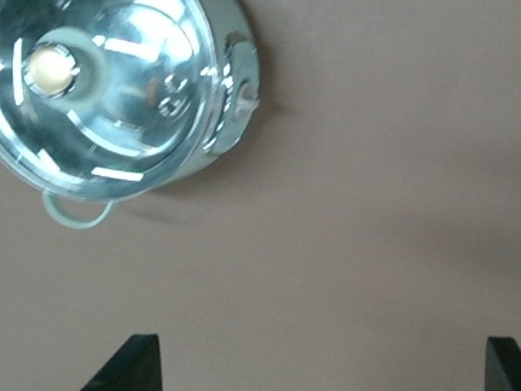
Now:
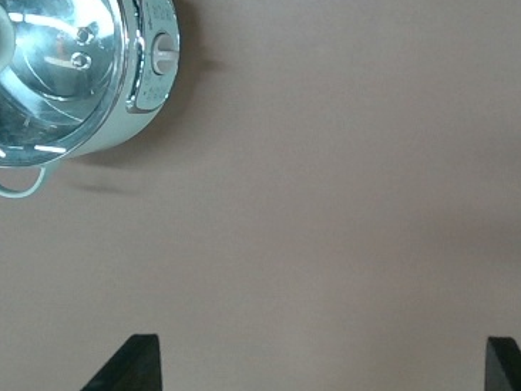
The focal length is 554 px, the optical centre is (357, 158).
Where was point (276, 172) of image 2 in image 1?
[332, 222]
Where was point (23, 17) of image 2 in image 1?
[103, 44]
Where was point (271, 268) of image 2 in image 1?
[313, 314]
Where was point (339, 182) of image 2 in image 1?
[394, 239]
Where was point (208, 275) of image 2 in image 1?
[249, 314]
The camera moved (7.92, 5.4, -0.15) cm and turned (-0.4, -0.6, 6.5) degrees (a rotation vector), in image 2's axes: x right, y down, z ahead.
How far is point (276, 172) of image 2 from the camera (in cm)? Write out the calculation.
Same point in image 1: (332, 222)
Lens distortion: small
Without the rotation = (332, 222) rotated by (0.4, 0.6, -6.5) degrees = (345, 220)
Shift in x = 345 - 276 = 69 px
Pixels from centre = 345 - 357 = -12 px
Depth = (focal length * move right - pixels from centre * move ahead) / shift = (554 * 7.92 - (-12) * (-0.15)) / 69 = (4387.68 - 1.8) / 69 = 4385.88 / 69 = 63.6 cm
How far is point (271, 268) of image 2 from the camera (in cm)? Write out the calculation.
Same point in image 1: (313, 314)
Lens distortion: small
Without the rotation = (313, 314) rotated by (0.4, 0.6, -6.5) degrees = (337, 313)
Shift in x = 337 - 271 = 66 px
Pixels from centre = 337 - 357 = -20 px
Depth = (focal length * move right - pixels from centre * move ahead) / shift = (554 * 7.92 - (-20) * (-0.15)) / 66 = (4387.68 - 3) / 66 = 4384.68 / 66 = 66.4 cm
